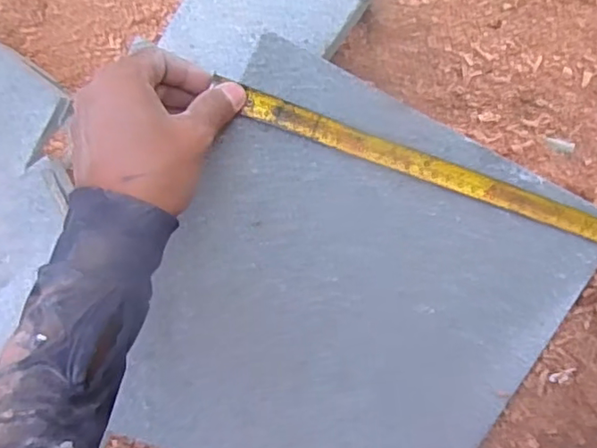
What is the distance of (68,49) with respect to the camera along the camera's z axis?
54.9 cm

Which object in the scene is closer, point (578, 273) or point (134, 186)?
point (134, 186)

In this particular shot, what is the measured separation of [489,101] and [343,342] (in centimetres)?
21.6

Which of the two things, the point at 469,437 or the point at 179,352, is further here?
the point at 469,437

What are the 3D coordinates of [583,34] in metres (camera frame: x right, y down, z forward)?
(0.213, -0.141, 0.427)

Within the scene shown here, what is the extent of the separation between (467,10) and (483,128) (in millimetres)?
89

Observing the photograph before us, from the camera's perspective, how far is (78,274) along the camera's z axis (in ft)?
0.857

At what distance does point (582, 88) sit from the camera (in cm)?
43.0

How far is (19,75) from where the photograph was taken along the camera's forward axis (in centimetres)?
50.2

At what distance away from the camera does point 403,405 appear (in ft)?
1.525

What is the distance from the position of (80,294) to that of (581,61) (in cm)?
38.2

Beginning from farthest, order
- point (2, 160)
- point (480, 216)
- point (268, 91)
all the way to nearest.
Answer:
point (2, 160)
point (480, 216)
point (268, 91)

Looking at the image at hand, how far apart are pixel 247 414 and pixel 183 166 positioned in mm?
236

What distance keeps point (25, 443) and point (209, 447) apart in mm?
220

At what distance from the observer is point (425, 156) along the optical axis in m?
0.385

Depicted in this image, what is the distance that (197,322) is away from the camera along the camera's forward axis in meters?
0.414

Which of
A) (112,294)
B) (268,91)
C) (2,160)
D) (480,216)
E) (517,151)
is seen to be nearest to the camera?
(112,294)

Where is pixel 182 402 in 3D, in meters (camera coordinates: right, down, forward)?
(-0.085, 0.131, 0.432)

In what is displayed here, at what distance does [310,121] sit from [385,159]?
0.056 m

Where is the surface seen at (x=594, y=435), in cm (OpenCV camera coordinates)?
(23.6, 16.8, 45.5)

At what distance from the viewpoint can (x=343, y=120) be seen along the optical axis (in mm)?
374

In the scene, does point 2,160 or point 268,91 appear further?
point 2,160

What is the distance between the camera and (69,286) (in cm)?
26.1
